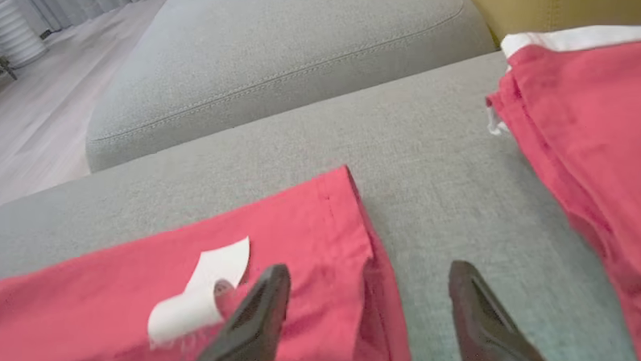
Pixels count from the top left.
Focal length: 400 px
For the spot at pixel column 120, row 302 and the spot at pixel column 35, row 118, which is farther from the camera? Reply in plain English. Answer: The spot at pixel column 35, row 118 is further.
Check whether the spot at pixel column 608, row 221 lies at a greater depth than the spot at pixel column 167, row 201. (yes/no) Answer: No.
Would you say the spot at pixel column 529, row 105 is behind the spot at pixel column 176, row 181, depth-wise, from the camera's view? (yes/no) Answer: No.
